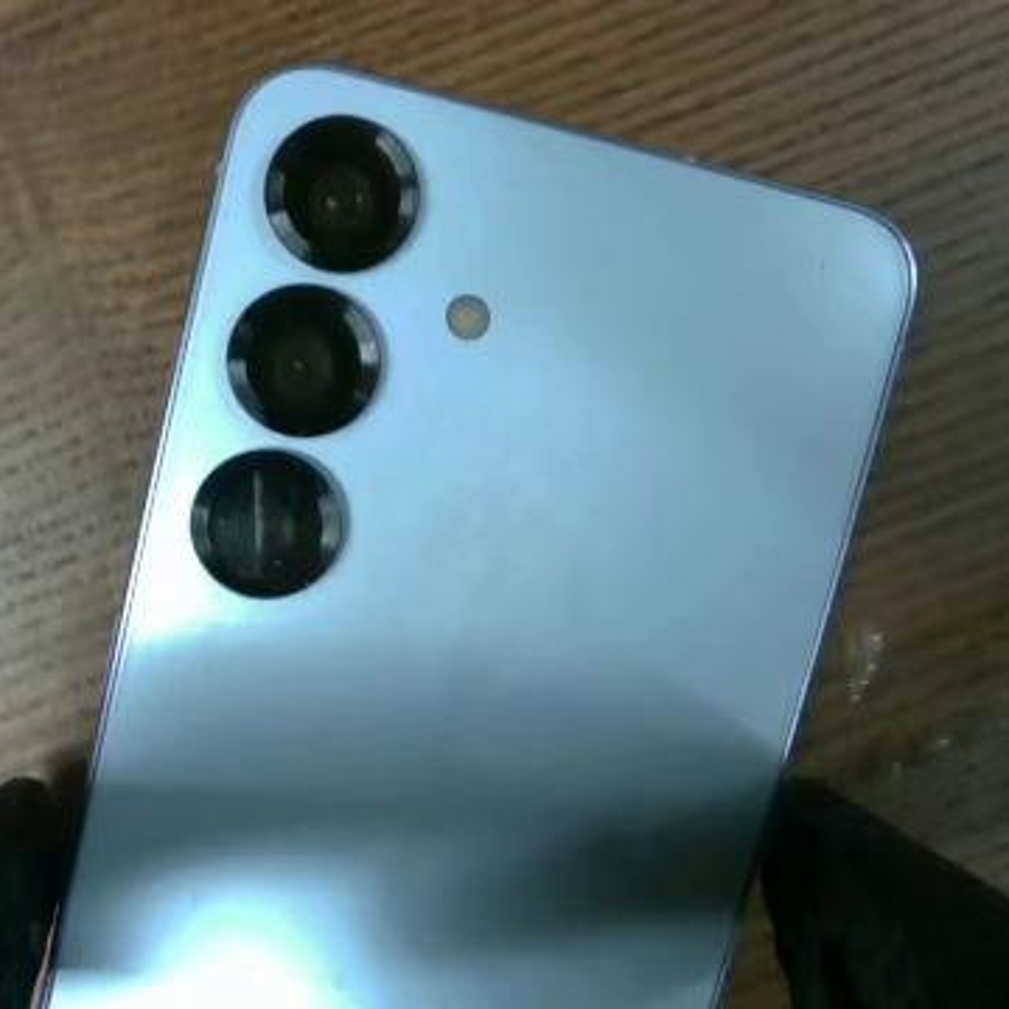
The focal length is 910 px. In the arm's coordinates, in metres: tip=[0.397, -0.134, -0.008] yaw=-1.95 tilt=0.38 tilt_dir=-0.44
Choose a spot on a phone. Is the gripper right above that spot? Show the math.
Phone: pixel (477, 561)
Going straight down, the gripper lands at: (413, 828)
Offset right in the image ~ 0.006 m
Offset up in the image ~ 0.028 m
Image right, in the arm's axes = (cos(yaw), sin(yaw)) = (cos(-1.95), sin(-1.95)) = (-0.370, -0.929)
Image up, in the arm's axes = (-sin(yaw), cos(yaw)) = (0.929, -0.370)
Move = offset right * image right + offset up * image up = 0.006 * (-0.370, -0.929) + 0.028 * (0.929, -0.370) = (0.024, -0.016) m
New position = tip + move = (0.397, -0.134) + (0.024, -0.016) = (0.421, -0.150) m
Distance to move = sqrt(0.024**2 + (-0.016)**2) = 0.029 m
Lined up (within 0.02 m)? 0.029 >= 0.02, so no
